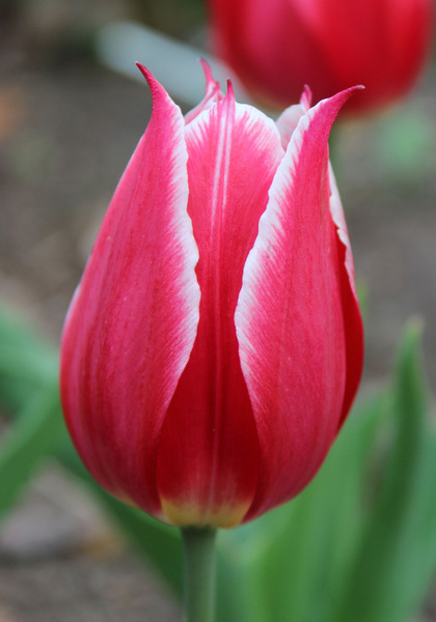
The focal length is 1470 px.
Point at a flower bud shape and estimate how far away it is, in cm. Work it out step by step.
Location: (216, 313)
Edges: (182, 525), (247, 108)
Apparent size = sqrt((247 - 182)^2 + (525 - 108)^2) = 422 px
Real size ≈ 5.8 cm
Depth = focal length * real size / apparent size = 1470 * 5.8 / 422 = 20.2 cm
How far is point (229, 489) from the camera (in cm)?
20.8
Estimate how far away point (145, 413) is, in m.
0.202
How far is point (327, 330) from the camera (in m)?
0.204
